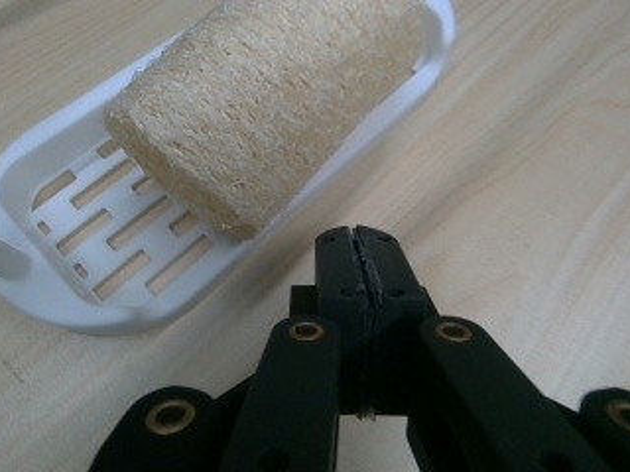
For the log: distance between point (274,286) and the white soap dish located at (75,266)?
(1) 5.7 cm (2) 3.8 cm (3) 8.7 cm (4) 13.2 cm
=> 1
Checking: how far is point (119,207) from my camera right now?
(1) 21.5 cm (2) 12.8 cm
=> 2
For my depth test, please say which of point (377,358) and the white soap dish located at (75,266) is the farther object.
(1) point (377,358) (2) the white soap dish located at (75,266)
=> 2
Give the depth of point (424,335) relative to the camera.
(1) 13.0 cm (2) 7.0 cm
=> 2
